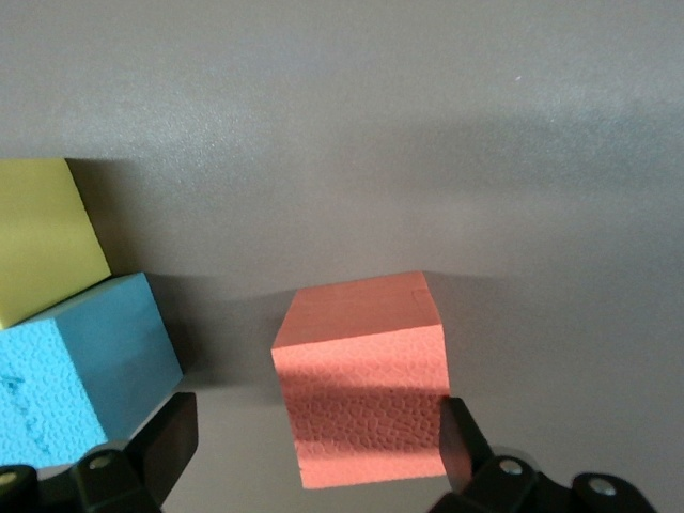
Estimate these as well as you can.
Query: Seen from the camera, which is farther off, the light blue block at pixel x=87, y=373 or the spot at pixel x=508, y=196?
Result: the spot at pixel x=508, y=196
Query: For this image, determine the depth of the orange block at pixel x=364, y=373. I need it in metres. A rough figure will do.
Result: It's 0.14 metres away.
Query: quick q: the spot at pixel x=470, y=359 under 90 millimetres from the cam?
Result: No.
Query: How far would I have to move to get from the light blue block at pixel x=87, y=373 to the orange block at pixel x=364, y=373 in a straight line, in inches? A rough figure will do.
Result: The distance is about 4 inches.
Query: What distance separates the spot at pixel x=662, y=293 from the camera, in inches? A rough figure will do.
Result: The camera is 7 inches from the spot at pixel x=662, y=293.
